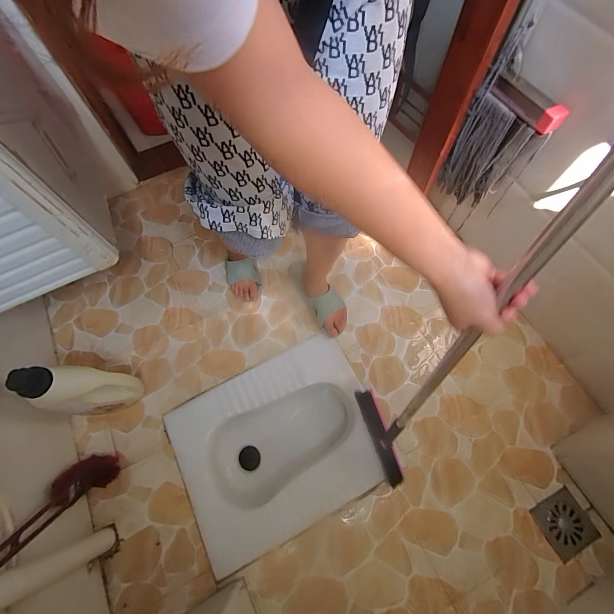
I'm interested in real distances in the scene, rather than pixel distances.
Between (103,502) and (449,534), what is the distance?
2.735ft

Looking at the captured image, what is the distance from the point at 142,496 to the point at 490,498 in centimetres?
85.1

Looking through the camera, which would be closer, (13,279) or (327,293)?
(13,279)

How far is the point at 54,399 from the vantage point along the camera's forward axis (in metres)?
0.635

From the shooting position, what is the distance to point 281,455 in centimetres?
95.2

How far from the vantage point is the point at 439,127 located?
719 mm

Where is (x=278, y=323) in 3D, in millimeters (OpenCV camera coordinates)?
(-87, 50, 932)

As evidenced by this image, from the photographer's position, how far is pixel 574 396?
0.844m

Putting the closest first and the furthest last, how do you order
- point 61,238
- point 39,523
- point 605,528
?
point 61,238 → point 39,523 → point 605,528

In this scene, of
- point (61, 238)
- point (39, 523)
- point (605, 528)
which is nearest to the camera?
point (61, 238)

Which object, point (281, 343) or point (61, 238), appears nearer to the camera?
point (61, 238)

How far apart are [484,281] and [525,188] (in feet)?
2.014

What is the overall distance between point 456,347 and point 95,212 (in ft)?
2.183

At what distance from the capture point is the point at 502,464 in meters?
0.794

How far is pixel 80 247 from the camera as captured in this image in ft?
1.802

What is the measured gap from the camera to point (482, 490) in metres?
0.769

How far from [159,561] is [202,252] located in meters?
0.819

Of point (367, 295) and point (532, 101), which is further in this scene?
point (367, 295)

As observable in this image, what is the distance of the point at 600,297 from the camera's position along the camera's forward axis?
2.300 ft

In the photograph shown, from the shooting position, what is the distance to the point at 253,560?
0.714m

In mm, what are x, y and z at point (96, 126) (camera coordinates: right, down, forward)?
(-626, -537, 928)

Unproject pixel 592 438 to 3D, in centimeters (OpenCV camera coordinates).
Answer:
(68.6, 31.7, 74.8)

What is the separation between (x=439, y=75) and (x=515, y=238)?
43.8cm
